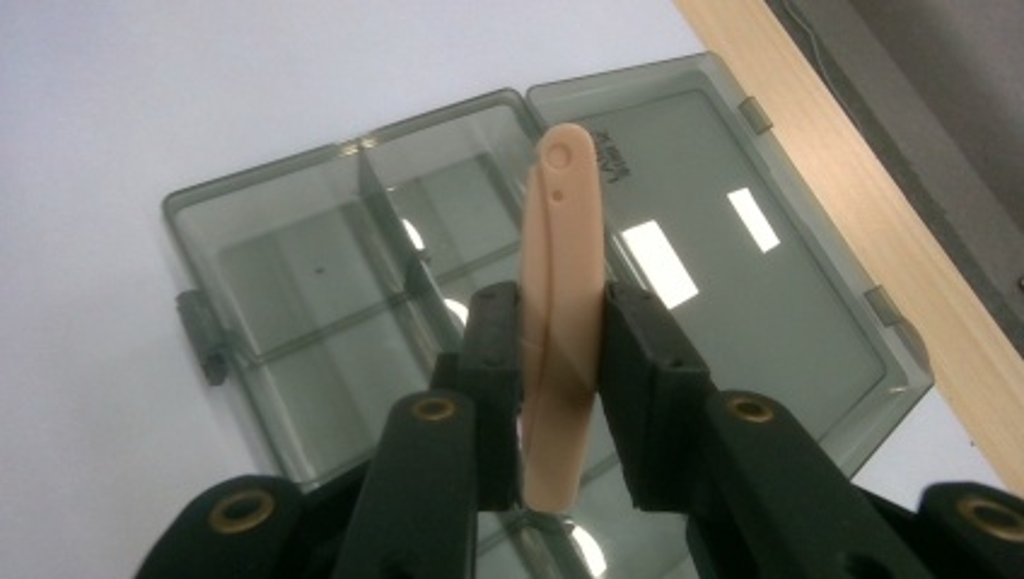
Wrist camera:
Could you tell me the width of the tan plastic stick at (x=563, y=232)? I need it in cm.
1.3 cm.
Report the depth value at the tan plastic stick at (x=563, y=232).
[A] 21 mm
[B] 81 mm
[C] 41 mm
[B]
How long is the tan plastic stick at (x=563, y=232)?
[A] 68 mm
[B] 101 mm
[A]
